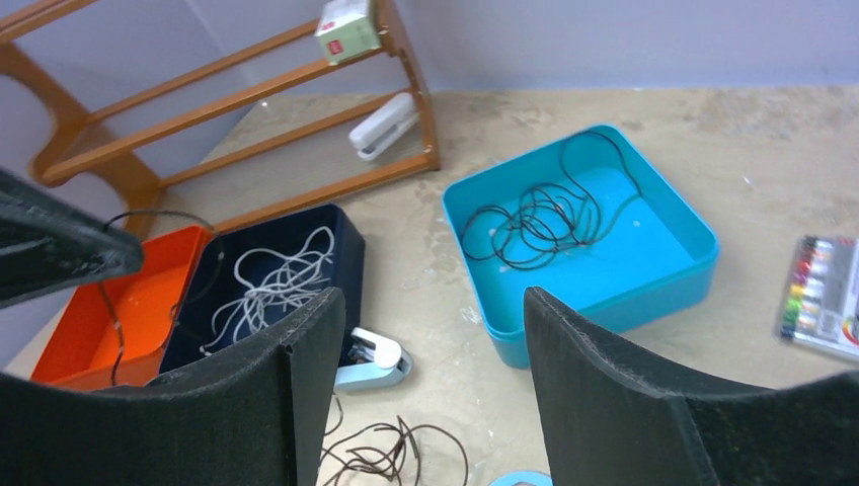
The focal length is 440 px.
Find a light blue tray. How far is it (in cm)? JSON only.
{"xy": [651, 237], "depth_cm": 39.9}
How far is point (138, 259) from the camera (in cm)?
20.1
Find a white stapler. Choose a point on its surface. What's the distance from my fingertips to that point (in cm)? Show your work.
Where the fingertips would meet: pixel (432, 295), depth ≈ 15.0 cm
White stapler: pixel (374, 136), depth ≈ 56.3 cm
Ahead = object depth − fingertip depth = 56.3 − 15.0 = 41.3 cm
Right of the fingertips ≈ -7.9 cm
Down from the fingertips ≈ -16.1 cm
Total distance = √(ahead² + right² + down²) = √(41.3² + (-7.9)² + (-16.1)²) = 45.0 cm
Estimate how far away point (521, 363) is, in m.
0.357
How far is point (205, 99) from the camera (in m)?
0.634
